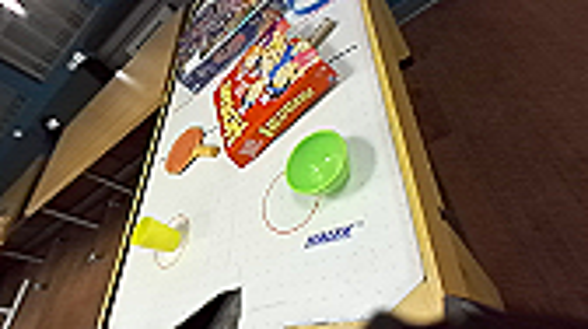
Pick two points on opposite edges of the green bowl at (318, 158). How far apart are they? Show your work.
Actual size ~ 9.7 cm
Opposite edges: (318, 134), (318, 194)
Size in the image = 194 - 134 = 60 px
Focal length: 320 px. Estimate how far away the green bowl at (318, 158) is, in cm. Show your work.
Depth = focal length * actual size / size in the image = 320 * 9.7 / 60 = 51.7 cm
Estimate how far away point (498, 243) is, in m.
1.009
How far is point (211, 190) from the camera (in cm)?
71.9
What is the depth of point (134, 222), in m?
0.883
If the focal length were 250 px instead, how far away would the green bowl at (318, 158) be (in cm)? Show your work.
Depth = focal length * actual size / size in the image = 250 * 9.7 / 60 = 40.4 cm
